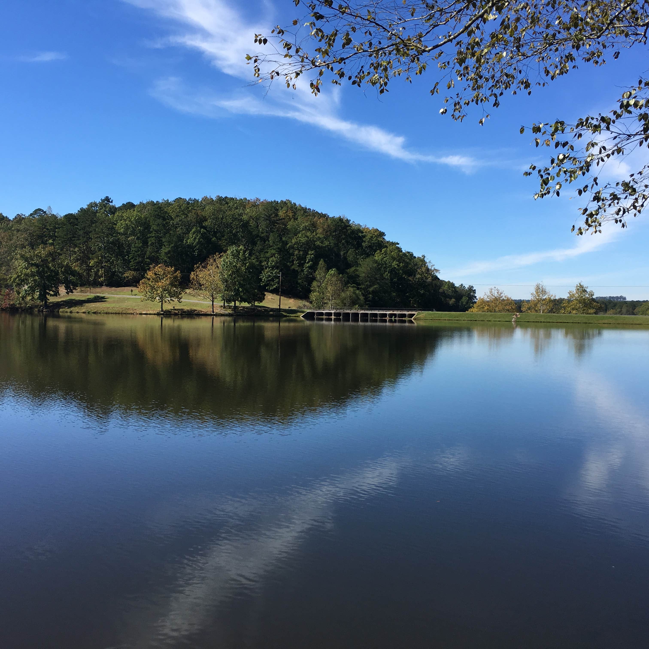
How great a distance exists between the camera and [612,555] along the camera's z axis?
6707 millimetres

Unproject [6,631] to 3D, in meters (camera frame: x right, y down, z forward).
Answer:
(-3.10, 2.99, 4.87)

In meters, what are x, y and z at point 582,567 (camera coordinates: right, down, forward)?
(3.27, 3.08, 6.34)

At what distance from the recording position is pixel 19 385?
56.4 feet

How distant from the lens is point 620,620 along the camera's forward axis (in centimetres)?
530

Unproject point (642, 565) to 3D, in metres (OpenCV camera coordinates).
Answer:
(4.12, 3.12, 6.47)

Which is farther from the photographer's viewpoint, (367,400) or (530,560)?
(367,400)

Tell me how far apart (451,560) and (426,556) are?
303 millimetres

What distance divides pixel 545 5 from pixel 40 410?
1504 centimetres

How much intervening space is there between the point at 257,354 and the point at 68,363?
995cm

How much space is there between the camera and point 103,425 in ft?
40.9

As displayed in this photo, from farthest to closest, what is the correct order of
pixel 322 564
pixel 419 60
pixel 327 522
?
1. pixel 419 60
2. pixel 327 522
3. pixel 322 564

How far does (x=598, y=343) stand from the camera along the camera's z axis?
46.4m

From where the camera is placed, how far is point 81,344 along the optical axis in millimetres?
30547

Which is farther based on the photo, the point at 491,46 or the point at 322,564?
the point at 491,46

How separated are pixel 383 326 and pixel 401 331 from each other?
1692cm

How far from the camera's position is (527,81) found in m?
9.48

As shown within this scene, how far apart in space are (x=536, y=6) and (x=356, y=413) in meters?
10.4

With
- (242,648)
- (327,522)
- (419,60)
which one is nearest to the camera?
(242,648)

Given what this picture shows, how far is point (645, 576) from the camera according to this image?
20.2 ft

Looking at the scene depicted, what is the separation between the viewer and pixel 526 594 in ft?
18.7

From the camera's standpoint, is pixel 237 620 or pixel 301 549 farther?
pixel 301 549

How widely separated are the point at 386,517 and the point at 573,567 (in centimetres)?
255
